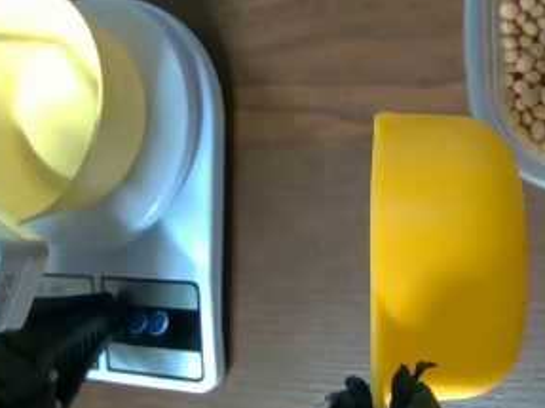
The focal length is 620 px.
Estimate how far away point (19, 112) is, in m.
0.348
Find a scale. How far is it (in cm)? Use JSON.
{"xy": [135, 247], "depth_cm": 34.2}
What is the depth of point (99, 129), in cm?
27.9
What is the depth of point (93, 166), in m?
0.287
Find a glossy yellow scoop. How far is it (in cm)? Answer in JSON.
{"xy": [449, 217], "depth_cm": 11.0}
